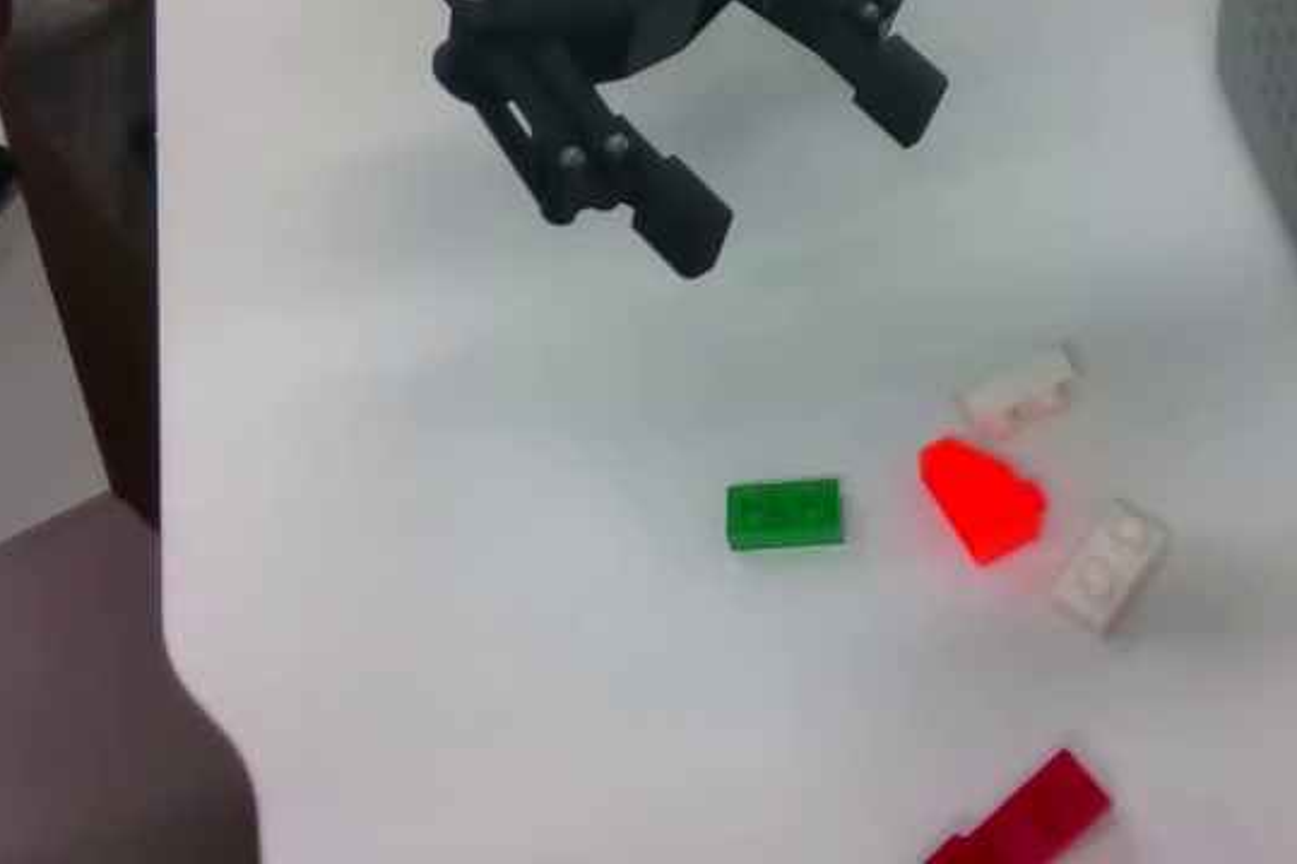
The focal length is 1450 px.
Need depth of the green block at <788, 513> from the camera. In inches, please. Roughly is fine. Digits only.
16
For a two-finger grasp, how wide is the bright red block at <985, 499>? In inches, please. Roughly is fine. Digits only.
1
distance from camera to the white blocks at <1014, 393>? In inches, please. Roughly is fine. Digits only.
16
